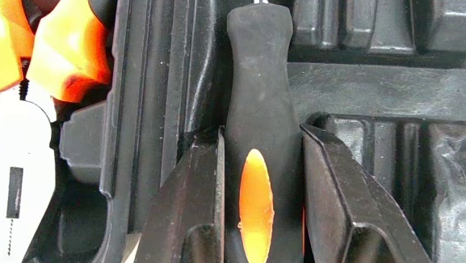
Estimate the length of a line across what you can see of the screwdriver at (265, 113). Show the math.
Real size ≈ 2.0 cm
Endpoints: (228, 114), (294, 113)
Size in the image = √((294 - 228)² + (114 - 113)²) = 66 px
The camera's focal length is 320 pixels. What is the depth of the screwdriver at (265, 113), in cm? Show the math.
Distance = focal length · real size / size in the image = 320 · 2.0 / 66 = 9.7 cm
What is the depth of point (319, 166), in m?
0.09
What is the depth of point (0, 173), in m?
0.09
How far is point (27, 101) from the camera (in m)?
0.10
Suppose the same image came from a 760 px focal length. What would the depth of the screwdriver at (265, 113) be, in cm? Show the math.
Distance = focal length · real size / size in the image = 760 · 2.0 / 66 = 23.0 cm
